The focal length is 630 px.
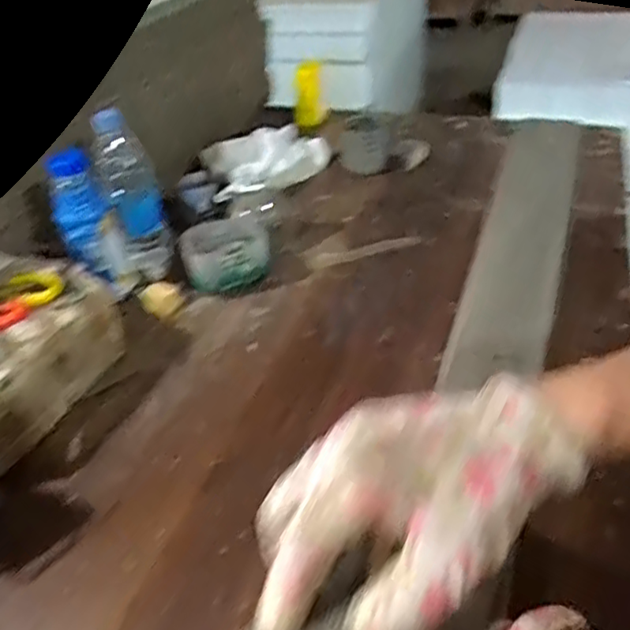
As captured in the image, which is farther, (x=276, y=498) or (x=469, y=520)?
(x=276, y=498)

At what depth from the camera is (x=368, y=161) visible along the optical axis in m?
1.035

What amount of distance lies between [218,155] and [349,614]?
88.4 centimetres

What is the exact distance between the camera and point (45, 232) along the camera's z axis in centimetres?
82.9

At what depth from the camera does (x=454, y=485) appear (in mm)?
240

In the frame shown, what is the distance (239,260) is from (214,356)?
0.140 m

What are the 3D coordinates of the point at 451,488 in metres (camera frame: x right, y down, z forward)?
(0.052, 0.066, 0.240)

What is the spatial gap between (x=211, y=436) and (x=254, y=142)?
0.563m

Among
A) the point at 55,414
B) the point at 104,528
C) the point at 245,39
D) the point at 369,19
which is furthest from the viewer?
the point at 369,19

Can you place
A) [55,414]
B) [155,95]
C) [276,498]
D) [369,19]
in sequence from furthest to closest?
1. [369,19]
2. [155,95]
3. [55,414]
4. [276,498]

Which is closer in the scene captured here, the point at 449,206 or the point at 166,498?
the point at 166,498

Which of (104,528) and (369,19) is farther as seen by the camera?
(369,19)

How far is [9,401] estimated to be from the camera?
589 millimetres

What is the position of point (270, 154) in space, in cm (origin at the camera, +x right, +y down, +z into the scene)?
(-7.3, -26.2, 102.9)

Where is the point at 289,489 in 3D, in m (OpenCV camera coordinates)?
(-0.011, 0.074, 0.267)

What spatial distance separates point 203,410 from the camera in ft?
2.135

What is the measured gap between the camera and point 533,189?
597 mm

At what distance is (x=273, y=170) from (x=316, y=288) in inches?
11.27

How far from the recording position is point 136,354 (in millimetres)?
712

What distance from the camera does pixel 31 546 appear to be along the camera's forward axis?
54.9 centimetres

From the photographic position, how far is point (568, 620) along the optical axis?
0.819 ft

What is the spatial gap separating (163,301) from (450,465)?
22.95 inches

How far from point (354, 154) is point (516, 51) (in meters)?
1.227
